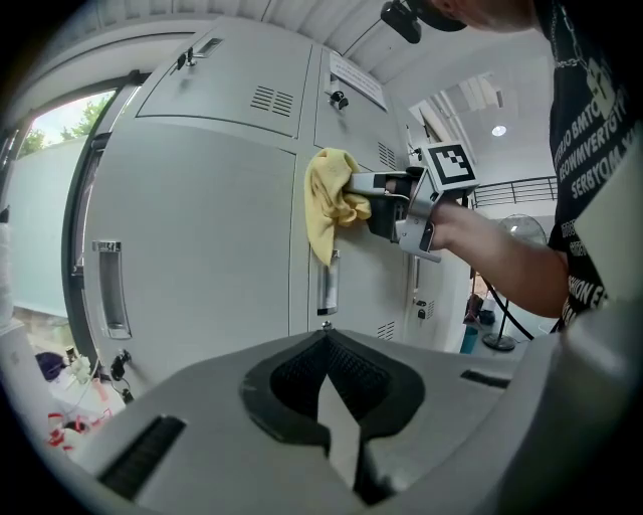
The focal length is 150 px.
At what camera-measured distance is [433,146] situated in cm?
13.9

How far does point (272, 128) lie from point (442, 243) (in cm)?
30.3

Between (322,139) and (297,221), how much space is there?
166mm

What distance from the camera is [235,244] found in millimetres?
169

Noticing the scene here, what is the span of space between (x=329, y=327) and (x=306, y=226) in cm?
17.1

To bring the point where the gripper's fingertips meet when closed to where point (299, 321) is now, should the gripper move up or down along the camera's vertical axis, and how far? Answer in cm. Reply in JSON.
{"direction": "down", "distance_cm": 4.6}

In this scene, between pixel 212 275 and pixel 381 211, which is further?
pixel 381 211

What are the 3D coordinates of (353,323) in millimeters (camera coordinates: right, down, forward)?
(58, 130, 275)

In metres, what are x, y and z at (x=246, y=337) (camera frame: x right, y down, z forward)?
(-0.100, 0.107, 0.174)

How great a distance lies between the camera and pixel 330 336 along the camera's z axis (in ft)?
0.33

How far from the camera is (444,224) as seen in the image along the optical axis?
0.17m

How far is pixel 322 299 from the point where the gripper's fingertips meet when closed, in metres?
0.13

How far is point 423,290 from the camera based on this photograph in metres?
0.43

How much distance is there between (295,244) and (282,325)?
11.7cm

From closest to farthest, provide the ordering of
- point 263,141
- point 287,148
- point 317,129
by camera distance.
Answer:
point 263,141 < point 287,148 < point 317,129

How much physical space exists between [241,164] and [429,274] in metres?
0.58

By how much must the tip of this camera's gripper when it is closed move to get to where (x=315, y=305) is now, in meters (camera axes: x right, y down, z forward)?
(-0.019, 0.024, 0.123)

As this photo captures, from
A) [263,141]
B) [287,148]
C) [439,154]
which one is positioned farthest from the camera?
[287,148]

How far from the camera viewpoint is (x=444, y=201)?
161mm

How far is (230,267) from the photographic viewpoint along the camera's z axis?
0.17 meters

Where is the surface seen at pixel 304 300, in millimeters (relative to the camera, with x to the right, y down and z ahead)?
(-27, 67, 222)

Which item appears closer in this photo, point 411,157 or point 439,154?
point 439,154

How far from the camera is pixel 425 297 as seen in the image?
1.466ft

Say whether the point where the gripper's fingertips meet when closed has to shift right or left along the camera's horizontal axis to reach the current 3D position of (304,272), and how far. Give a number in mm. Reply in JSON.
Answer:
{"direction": "left", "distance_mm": 34}

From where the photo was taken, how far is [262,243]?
0.19 meters

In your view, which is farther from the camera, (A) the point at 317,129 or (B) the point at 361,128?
(B) the point at 361,128

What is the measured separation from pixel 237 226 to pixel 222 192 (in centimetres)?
4.7
